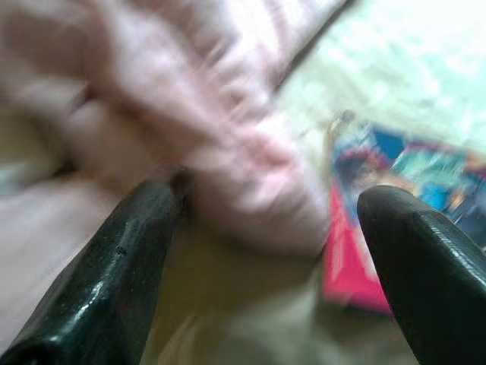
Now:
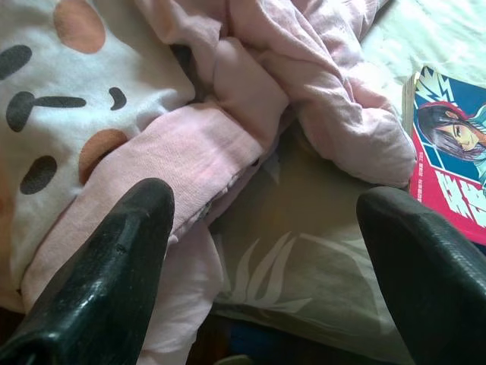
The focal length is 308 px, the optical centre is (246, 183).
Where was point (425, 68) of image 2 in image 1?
[347, 112]
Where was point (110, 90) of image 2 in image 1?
out of view
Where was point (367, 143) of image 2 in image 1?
[267, 214]
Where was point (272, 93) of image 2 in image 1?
[153, 162]
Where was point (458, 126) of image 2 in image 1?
[377, 176]
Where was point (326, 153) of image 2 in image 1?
[224, 226]
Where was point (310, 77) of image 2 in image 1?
[195, 145]
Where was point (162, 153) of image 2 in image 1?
out of view
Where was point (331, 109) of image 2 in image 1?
[221, 182]
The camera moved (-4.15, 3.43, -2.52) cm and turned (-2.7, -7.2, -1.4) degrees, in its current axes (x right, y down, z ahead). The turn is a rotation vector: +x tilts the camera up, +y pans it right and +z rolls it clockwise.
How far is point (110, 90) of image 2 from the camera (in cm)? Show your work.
Match in image 1: out of view, so can't triangulate
Estimated depth ≈ 15.8 cm
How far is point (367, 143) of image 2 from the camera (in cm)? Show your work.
Match in image 1: (267, 214)
Lens distortion: small
Without the rotation = (267, 214) rotated by (2.7, 7.2, 1.4) degrees = (306, 201)
Shift in x = 306 - 367 = -61 px
Pixels from centre = 306 - 246 = 60 px
Depth = (focal length · move right - pixels from centre · move ahead) / shift = (308 · (-4.15) - 60 · (-2.52)) / (-61) = (-1278.2 - (-151.2)) / (-61) = -1127 / (-61) = 18.5 cm
